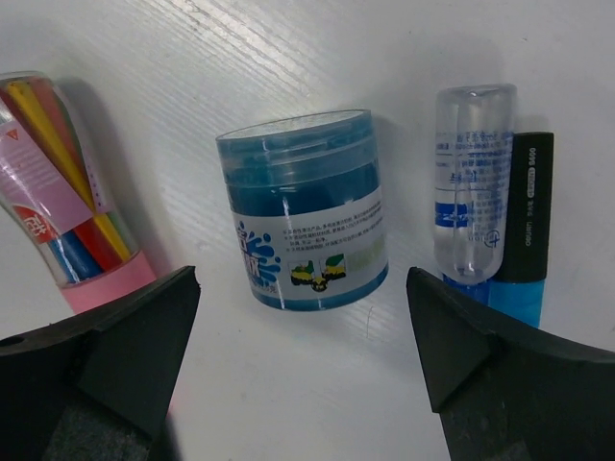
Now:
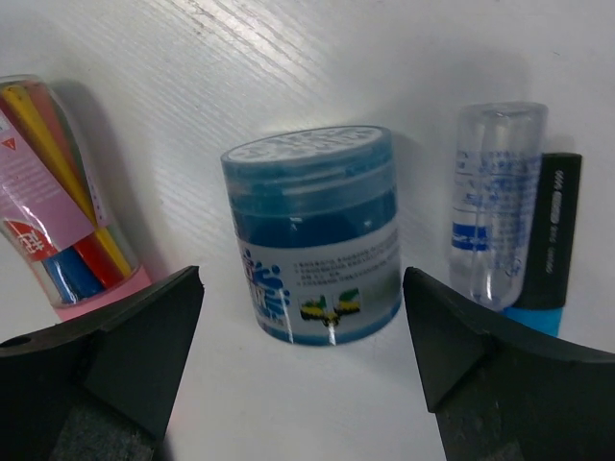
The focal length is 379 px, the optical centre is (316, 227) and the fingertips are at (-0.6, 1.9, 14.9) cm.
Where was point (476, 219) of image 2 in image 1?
[455, 196]
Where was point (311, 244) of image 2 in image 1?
[298, 212]
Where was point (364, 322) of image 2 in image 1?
[350, 287]
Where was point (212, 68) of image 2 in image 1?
[208, 62]
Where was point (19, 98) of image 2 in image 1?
[21, 92]
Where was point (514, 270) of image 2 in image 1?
[493, 241]
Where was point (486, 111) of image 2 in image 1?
[460, 91]
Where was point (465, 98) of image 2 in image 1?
[441, 83]
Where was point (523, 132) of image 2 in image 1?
[495, 110]
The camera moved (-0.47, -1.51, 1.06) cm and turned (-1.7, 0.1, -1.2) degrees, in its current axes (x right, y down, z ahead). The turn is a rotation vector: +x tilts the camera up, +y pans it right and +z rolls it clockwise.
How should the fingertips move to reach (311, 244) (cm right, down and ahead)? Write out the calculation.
Match in image 1: (298, 212)
Lens distortion: small
With the camera's turn undone = (298, 212) rotated by (1.7, -0.1, 1.2) degrees = (298, 200)
Disparity in y = 200 - 244 = -44 px
Pixels from centre = 200 - 227 = -27 px
Depth = (focal length * move down - pixels from centre * move ahead) / disparity = (379 * (-1.51) - (-27) * 1.06) / (-44) = (-572.29 - (-28.62)) / (-44) = -543.67 / (-44) = 12.4 cm
Right of the camera = (x - centre x) * depth / focal length = (311 - 316) * 12.4 / 379 = -0.2 cm
Down from the camera = (y - centre y) * depth / focal length = (244 - 227) * 12.4 / 379 = 0.6 cm
Offset = (right, down, depth) - fingertips = (-0.2, 0.6, 12.4) - (-0.6, 1.9, 14.9) = (0.4, -1.3, -2.5) cm
Between the fingers? no
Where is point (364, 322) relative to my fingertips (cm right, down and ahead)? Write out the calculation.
Match in image 1: (350, 287)
Lens distortion: small
With the camera's turn undone = (350, 287) rotated by (1.7, -0.1, 1.2) degrees = (348, 276)
Disparity in y = 276 - 322 = -46 px
Pixels from centre = 276 - 227 = 49 px
Depth = (focal length * move down - pixels from centre * move ahead) / disparity = (379 * (-1.51) - 49 * 1.06) / (-46) = (-572.29 - 51.94) / (-46) = -624.23 / (-46) = 13.6 cm
Right of the camera = (x - centre x) * depth / focal length = (364 - 316) * 13.6 / 379 = 1.7 cm
Down from the camera = (y - centre y) * depth / focal length = (322 - 227) * 13.6 / 379 = 3.4 cm
Offset = (right, down, depth) - fingertips = (1.7, 3.4, 13.6) - (-0.6, 1.9, 14.9) = (2.3, 1.5, -1.3) cm
Between the fingers? maybe
